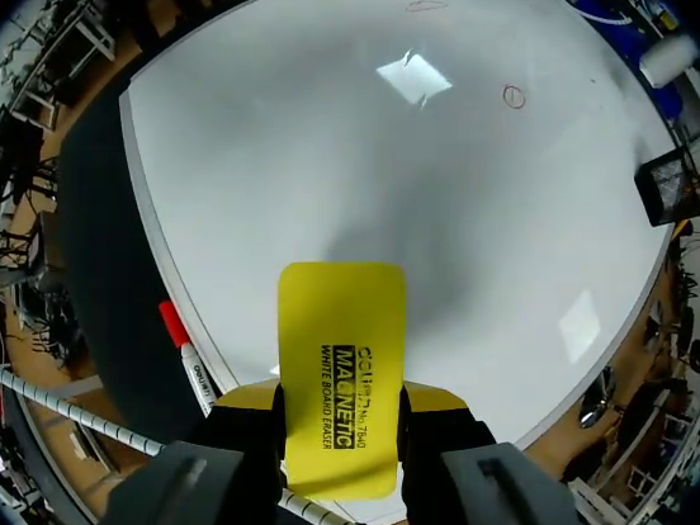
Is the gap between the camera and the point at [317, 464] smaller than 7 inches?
yes

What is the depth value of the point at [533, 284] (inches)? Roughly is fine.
7 inches

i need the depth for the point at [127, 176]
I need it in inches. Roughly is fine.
7 inches

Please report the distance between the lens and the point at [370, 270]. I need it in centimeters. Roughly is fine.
11 centimeters

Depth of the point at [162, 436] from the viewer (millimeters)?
163 millimeters

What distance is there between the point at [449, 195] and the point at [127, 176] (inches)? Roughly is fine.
11 inches

